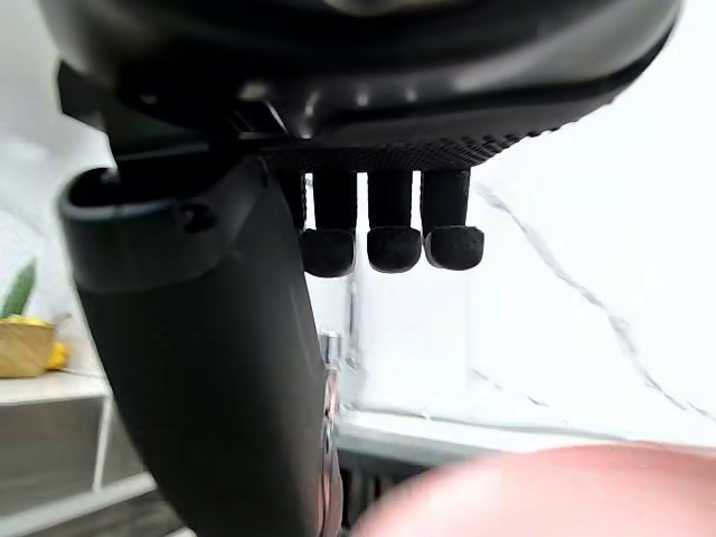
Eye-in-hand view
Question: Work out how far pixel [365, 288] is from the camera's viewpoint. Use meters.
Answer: 0.516 meters

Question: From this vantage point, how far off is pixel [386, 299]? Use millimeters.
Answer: 498 millimeters

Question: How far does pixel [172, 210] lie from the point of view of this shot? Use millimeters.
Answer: 43 millimeters

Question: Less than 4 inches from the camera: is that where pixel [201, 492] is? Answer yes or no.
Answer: yes

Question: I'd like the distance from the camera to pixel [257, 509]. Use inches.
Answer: 2.5 inches

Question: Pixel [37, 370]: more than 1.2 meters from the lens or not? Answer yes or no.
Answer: no

